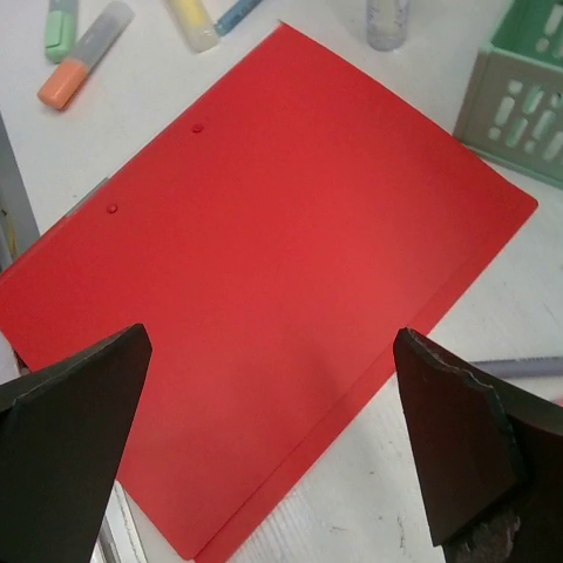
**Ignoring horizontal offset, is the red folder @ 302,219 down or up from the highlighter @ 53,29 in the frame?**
down

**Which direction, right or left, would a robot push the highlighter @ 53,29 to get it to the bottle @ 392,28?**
right

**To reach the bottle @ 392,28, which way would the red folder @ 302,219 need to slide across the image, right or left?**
right

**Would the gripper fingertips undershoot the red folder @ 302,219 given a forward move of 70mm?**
Yes

